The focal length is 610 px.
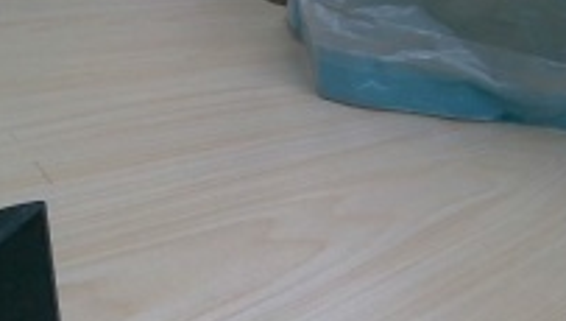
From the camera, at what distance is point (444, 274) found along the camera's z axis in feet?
0.783

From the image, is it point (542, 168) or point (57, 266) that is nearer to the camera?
point (57, 266)

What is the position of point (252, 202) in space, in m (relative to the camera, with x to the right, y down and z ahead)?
(-0.013, 0.018, 0.262)

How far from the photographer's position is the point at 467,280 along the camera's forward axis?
0.237 meters

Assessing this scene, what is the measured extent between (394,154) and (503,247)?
80 mm

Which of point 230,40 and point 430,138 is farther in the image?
point 230,40

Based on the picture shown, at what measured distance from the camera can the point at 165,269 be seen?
0.218 metres

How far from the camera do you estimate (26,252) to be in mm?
82

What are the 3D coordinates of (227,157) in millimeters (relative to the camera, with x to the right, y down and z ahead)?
(-27, -1, 291)

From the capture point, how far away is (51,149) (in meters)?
0.275

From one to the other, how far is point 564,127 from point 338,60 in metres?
0.153

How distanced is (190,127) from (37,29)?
0.502 ft

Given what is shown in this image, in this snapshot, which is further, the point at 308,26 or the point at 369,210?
the point at 308,26

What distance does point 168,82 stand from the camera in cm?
35.4

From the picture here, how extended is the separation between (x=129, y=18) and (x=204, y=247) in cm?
25.8

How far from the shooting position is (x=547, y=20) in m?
0.347

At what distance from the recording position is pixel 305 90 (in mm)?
373
